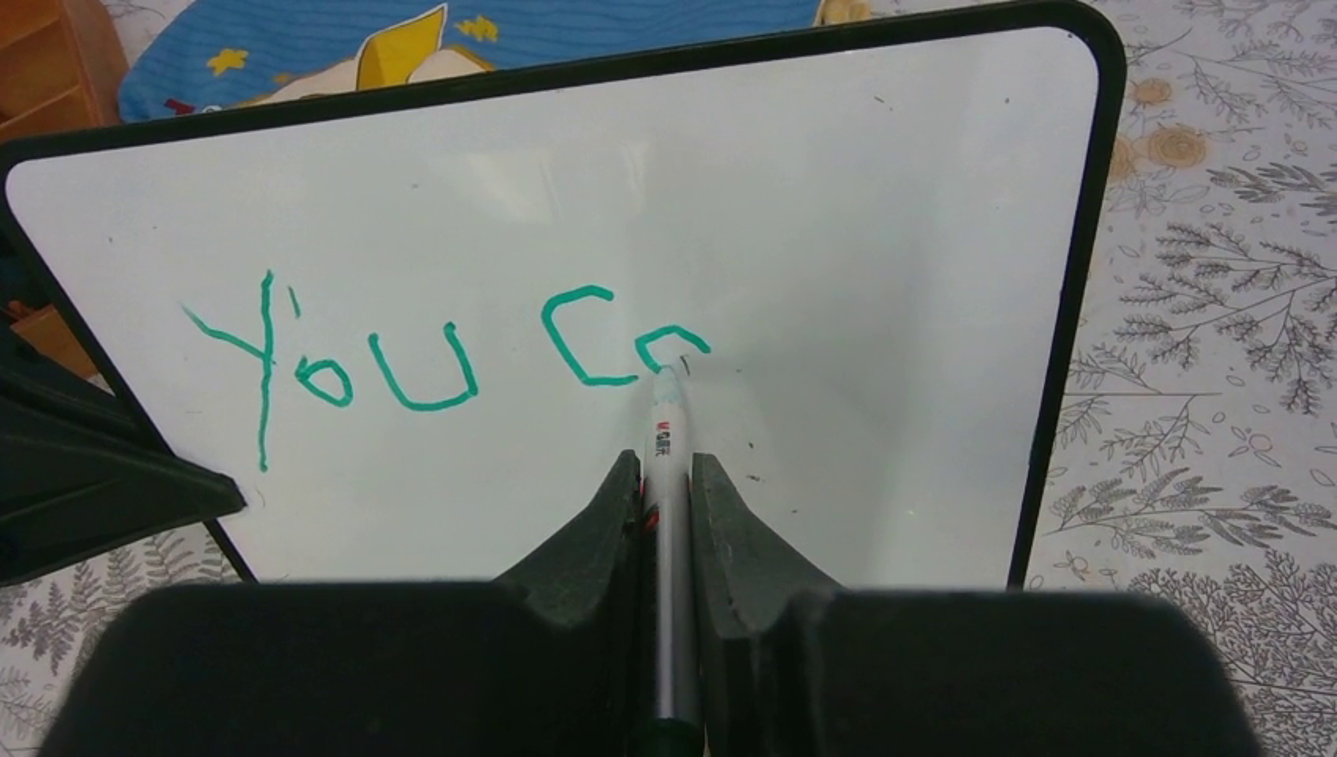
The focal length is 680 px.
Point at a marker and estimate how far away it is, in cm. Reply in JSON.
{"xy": [666, 721], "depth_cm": 8.0}
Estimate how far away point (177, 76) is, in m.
0.45
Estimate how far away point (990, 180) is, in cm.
17.1
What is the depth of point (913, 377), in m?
0.20
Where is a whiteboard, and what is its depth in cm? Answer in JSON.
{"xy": [809, 205], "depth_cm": 17.9}
